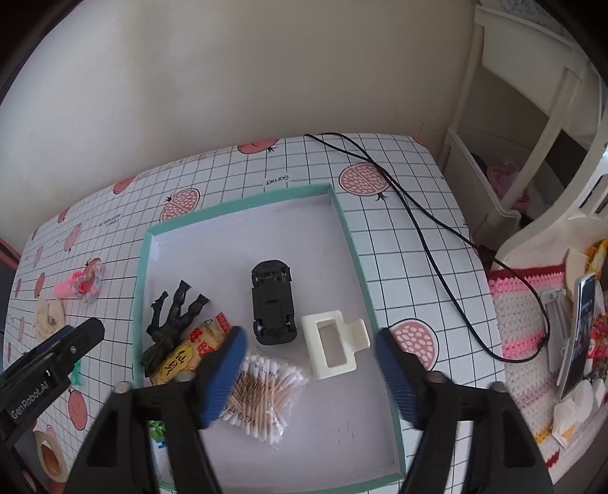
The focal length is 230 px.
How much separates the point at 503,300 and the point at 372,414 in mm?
192

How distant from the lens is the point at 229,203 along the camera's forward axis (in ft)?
0.781

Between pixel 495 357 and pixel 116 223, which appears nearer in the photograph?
pixel 495 357

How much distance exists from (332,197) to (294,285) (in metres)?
0.102

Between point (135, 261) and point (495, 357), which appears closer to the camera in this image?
point (495, 357)

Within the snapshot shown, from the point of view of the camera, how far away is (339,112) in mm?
332

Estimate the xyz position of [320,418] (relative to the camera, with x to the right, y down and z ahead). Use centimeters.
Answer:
(1.0, 12.6, 16.7)

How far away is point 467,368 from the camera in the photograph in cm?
17.3

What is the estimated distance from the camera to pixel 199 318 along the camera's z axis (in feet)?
0.693

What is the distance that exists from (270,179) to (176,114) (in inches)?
9.52

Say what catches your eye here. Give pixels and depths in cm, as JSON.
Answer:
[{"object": "tray", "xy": [323, 253], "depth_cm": 23.1}]

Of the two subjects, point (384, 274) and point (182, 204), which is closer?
point (384, 274)

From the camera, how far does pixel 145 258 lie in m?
0.223

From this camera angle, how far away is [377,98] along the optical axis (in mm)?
304

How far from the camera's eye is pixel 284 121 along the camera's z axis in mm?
347

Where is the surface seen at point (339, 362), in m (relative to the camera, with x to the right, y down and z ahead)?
(0.024, 0.072, 0.167)

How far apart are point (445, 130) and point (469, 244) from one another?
277 millimetres

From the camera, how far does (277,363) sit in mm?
161
